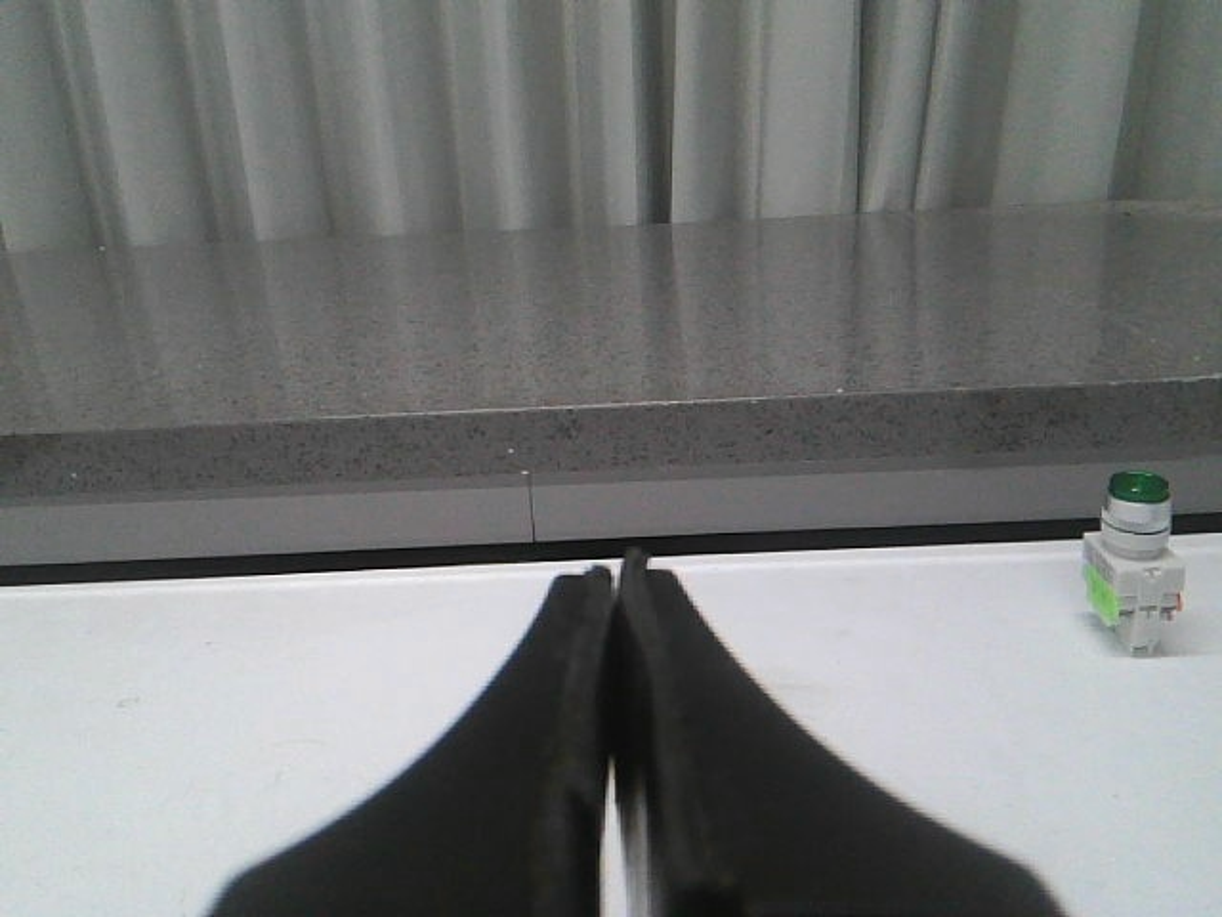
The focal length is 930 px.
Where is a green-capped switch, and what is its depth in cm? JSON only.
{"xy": [1135, 589], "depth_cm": 41.9}
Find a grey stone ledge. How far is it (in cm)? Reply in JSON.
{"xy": [571, 362], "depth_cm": 58.6}
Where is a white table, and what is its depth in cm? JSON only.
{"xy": [231, 688], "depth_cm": 44.5}
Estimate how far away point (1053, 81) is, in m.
1.08
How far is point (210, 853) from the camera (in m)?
0.35
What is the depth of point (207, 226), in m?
1.13
